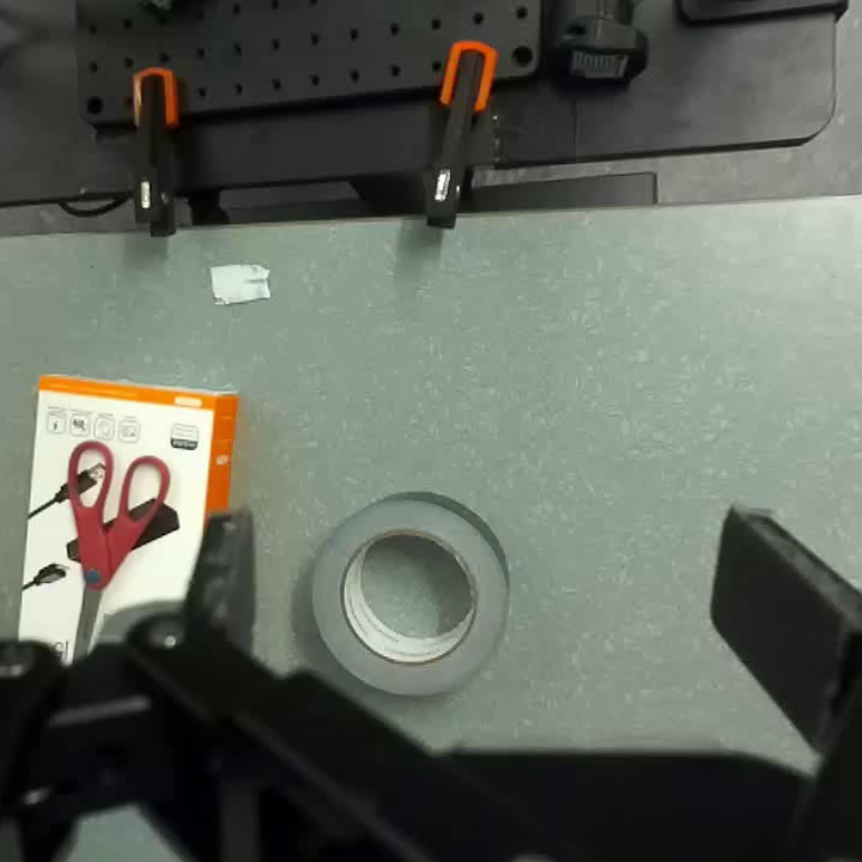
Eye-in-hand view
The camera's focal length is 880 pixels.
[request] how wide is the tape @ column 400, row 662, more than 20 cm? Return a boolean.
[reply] false
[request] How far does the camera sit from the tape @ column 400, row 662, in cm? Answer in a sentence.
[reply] The distance from the camera to the tape @ column 400, row 662 is 55.2 cm.
